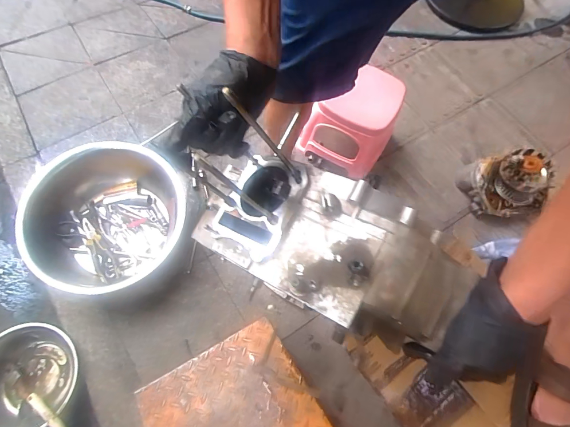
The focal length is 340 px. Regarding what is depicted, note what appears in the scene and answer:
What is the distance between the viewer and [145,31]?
1290 millimetres

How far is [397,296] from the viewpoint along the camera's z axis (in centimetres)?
35.7

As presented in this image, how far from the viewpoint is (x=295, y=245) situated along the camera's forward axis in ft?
1.239

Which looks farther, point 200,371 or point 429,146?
point 429,146

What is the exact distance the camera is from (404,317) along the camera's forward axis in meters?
0.364

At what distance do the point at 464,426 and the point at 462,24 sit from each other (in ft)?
4.704

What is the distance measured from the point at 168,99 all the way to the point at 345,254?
0.996 metres

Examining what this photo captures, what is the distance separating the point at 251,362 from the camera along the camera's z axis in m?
0.812

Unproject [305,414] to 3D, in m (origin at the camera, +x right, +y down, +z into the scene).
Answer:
(0.041, 0.445, 0.748)

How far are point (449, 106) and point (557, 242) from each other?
109.1cm

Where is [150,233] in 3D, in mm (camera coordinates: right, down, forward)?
(-389, 57, 927)

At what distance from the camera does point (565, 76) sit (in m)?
1.353

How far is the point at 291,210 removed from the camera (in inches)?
15.16

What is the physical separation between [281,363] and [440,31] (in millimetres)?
1376

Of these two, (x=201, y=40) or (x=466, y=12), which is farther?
(x=466, y=12)

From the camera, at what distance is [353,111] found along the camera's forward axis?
0.946 metres

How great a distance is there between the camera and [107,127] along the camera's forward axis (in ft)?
3.473

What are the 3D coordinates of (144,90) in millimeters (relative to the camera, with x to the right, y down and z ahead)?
(-495, -433, 1131)

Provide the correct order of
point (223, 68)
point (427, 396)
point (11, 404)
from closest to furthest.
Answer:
point (223, 68) < point (427, 396) < point (11, 404)

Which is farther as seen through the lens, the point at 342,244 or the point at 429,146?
the point at 429,146

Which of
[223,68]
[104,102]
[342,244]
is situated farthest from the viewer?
[104,102]

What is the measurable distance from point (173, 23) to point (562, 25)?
1527 millimetres

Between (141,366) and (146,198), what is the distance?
18.07 inches
